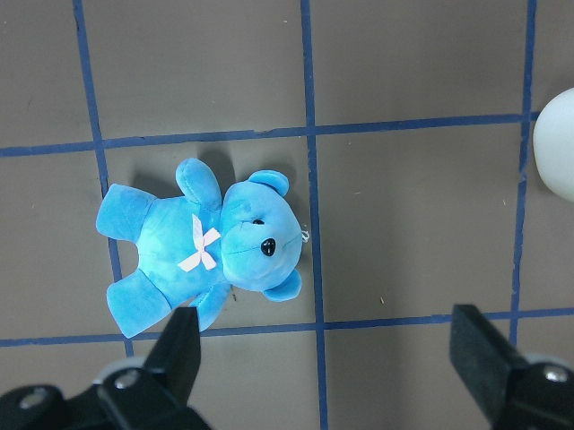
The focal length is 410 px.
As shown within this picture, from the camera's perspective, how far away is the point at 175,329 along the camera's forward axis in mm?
130

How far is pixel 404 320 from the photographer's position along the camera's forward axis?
0.494m

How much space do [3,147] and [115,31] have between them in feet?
0.599

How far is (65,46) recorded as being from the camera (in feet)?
1.477

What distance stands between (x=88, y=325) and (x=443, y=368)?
43.1cm

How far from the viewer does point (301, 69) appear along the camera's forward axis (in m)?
0.454

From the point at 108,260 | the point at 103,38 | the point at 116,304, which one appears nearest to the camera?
the point at 116,304

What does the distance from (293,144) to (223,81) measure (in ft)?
0.339

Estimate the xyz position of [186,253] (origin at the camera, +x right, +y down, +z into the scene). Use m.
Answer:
(-0.105, 0.039, 0.416)

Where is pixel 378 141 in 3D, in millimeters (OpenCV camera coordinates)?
(99, -82, 465)

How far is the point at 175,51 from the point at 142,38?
0.038 meters

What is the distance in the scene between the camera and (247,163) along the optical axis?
0.467 metres

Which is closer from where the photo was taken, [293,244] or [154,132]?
[293,244]

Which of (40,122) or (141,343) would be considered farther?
(141,343)

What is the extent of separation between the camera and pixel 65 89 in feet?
1.499

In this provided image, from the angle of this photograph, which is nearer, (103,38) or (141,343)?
(103,38)

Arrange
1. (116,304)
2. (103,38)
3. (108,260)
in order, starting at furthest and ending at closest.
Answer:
(108,260)
(103,38)
(116,304)

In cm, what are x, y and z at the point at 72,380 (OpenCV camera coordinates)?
(-26.8, 20.4, 50.6)

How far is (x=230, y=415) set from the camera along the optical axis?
1.677ft

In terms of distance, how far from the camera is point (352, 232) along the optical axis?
47.9 centimetres

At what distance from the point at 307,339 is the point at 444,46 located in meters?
0.369

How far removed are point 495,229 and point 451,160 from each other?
96mm

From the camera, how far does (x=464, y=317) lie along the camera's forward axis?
0.442ft
